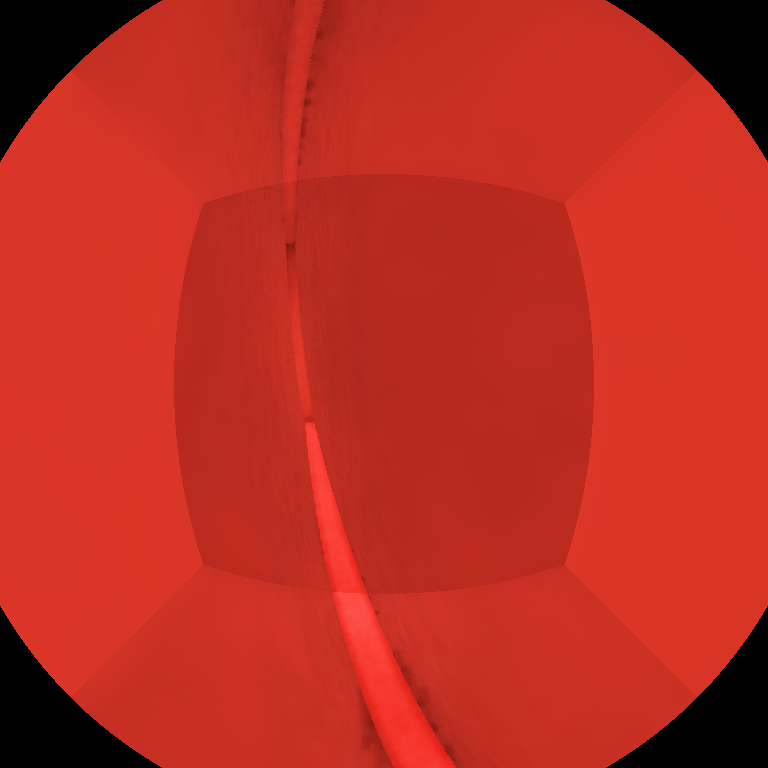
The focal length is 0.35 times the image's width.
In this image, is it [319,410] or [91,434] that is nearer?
[91,434]

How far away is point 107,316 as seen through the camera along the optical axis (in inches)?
3.02

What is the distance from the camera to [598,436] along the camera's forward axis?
6.4 centimetres

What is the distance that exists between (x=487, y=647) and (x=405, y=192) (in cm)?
34.3

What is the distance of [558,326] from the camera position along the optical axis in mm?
75

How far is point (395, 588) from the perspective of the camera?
392 mm

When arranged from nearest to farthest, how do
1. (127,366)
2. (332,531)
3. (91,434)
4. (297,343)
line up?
(91,434)
(127,366)
(332,531)
(297,343)

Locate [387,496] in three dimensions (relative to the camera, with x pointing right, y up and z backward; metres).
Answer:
(0.005, -0.149, -0.332)

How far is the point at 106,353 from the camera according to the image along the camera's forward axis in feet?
0.25

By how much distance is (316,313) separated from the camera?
0.97 metres

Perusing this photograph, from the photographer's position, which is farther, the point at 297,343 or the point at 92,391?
the point at 297,343

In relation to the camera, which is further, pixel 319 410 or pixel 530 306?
pixel 319 410

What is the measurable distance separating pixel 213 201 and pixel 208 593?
397 millimetres

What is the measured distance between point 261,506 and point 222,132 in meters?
0.55

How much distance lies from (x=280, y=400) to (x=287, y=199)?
133.68 inches

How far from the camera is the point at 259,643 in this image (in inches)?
5.55

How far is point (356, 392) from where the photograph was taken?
42.0 cm

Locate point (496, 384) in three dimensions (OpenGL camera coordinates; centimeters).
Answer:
(5.0, 0.0, -11.2)

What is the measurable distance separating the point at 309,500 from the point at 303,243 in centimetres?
160.4

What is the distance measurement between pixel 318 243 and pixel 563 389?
772 mm

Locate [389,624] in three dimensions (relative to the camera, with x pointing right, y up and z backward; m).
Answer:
(0.017, -0.736, -0.584)

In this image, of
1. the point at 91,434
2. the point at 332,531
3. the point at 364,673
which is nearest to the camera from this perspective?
the point at 91,434

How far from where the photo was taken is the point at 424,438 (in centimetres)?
19.6
